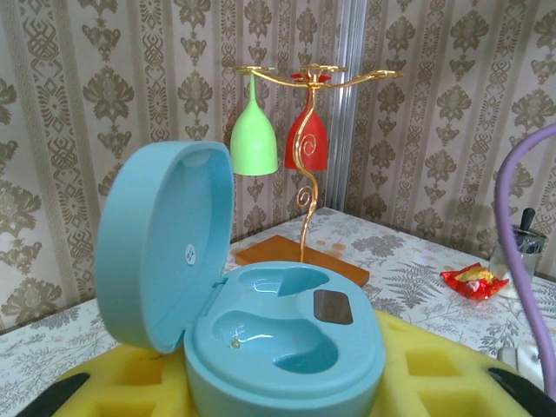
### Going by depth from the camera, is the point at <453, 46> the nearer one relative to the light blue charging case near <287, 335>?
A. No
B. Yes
A. No

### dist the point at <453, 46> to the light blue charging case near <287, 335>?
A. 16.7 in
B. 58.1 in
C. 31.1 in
C. 31.1 in

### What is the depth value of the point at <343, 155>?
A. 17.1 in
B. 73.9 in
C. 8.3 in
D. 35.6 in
D. 35.6 in

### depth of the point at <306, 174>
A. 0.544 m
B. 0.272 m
A. 0.544 m

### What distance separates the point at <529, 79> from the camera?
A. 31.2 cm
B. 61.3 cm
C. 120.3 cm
B. 61.3 cm

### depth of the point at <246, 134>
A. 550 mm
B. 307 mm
A. 550 mm

